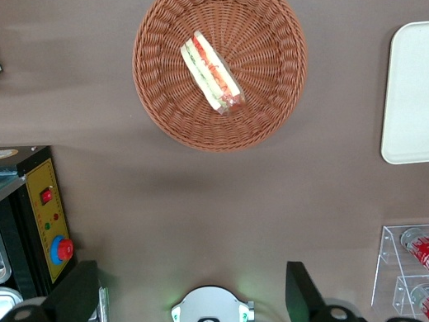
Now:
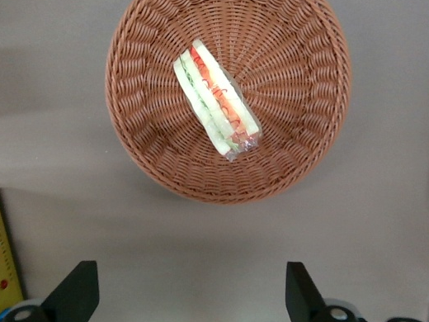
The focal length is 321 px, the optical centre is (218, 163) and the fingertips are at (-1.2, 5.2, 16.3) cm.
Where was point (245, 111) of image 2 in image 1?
[231, 80]
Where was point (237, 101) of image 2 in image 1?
[225, 73]
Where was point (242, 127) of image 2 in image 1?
[228, 90]
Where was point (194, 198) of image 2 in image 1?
[196, 147]
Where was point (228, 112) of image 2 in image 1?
[219, 81]
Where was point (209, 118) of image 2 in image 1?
[206, 85]
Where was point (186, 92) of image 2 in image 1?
[190, 68]
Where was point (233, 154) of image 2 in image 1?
[223, 110]
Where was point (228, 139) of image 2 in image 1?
[219, 99]
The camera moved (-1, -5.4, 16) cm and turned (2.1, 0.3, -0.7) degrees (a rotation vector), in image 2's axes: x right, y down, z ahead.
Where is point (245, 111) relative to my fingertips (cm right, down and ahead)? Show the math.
Match in image 1: (231, 80)
Lens distortion: small
With the camera's turn undone = (231, 80) rotated by (-2.1, -0.3, 0.7) degrees = (230, 93)
Disparity in y = 93 − 111 = -18 px
Pixels from centre = 93 − 163 = -70 px
Depth = (focal length × move down − pixels from centre × move ahead) / disparity = (321 × (-5.4) − (-70) × 16) / (-18) = (-1733.4 − (-1120)) / (-18) = -613.4 / (-18) = 34.1 cm
Right of the camera = (x − centre x) × depth / focal length = (245 − 218) × 34.1 / 321 = 2.9 cm
Down from the camera = (y − centre y) × depth / focal length = (111 − 163) × 34.1 / 321 = -5.5 cm
From the fingertips = (right, down, depth) − fingertips = (2.9, -5.5, 34.1) − (-1.2, 5.2, 16.3) = (4.1, -10.7, 17.8) cm
If I closed now, would that point be between the fingertips? no
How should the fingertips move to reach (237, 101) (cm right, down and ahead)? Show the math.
Match in image 1: (225, 73)
Lens distortion: small
With the camera's turn undone = (225, 73) rotated by (-2.1, -0.3, 0.7) degrees = (224, 86)
Disparity in y = 86 − 101 = -15 px
Pixels from centre = 86 − 163 = -77 px
Depth = (focal length × move down − pixels from centre × move ahead) / disparity = (321 × (-5.4) − (-77) × 16) / (-15) = (-1733.4 − (-1232)) / (-15) = -501.4 / (-15) = 33.4 cm
Right of the camera = (x − centre x) × depth / focal length = (237 − 218) × 33.4 / 321 = 2.0 cm
Down from the camera = (y − centre y) × depth / focal length = (101 − 163) × 33.4 / 321 = -6.5 cm
From the fingertips = (right, down, depth) − fingertips = (2.0, -6.5, 33.4) − (-1.2, 5.2, 16.3) = (3.2, -11.7, 17.1) cm
If I closed now, would that point be between the fingertips? no
